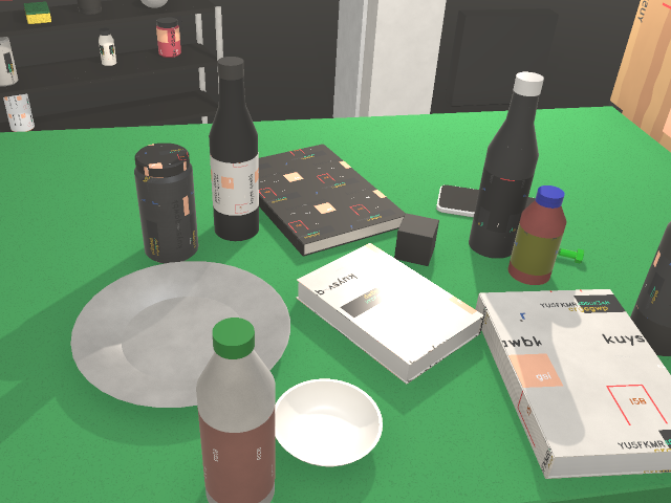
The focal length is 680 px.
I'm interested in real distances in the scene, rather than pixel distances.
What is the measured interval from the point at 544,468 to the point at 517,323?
0.556 ft

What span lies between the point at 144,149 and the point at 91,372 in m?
0.272

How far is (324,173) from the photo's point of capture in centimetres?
100.9

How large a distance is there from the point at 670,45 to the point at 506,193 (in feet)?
1.756

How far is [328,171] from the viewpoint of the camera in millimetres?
1015

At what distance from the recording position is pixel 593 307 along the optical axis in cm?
76.9

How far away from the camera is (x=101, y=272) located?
2.686ft

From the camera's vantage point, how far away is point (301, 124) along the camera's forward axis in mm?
1186

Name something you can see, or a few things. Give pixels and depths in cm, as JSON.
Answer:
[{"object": "bowl", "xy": [327, 422], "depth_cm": 64.7}, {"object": "book", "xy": [590, 387], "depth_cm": 66.9}, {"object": "bottle", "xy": [538, 237], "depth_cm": 80.7}]

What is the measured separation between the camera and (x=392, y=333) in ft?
2.359

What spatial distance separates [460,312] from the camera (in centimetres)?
75.3

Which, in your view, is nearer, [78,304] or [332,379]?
[332,379]

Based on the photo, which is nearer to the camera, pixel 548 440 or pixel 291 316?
pixel 548 440

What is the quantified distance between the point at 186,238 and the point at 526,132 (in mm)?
421

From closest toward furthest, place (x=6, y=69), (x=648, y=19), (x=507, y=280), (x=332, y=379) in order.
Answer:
1. (x=332, y=379)
2. (x=507, y=280)
3. (x=648, y=19)
4. (x=6, y=69)

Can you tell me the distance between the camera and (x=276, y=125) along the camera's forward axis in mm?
1178

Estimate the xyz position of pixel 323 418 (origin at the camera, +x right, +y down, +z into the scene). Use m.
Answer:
(-0.012, 0.159, 0.651)

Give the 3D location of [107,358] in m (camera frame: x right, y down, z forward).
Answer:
(-0.233, 0.110, 0.688)
